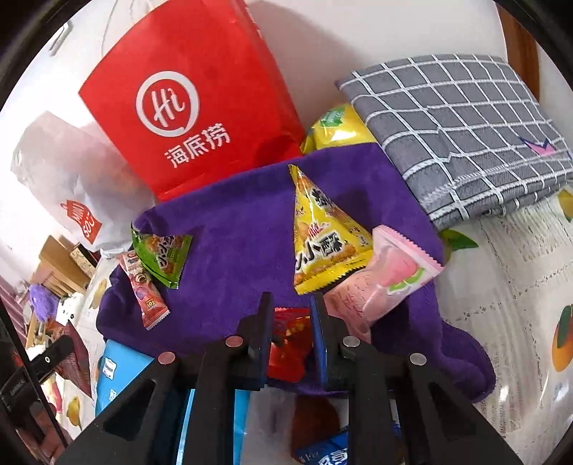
* **depth reading for the point at (215, 399):** 5.0 cm.
* **the yellow triangular packet at (322, 236) camera distance:** 14.4 cm.
* **farther from viewpoint the purple towel at (233, 233) vs the point at (332, 334):** The purple towel at (233, 233).
* **distance camera to the pink peach packet at (380, 286):** 10.9 cm.
* **the red stick packet at (143, 293) camera depth:** 20.0 cm.
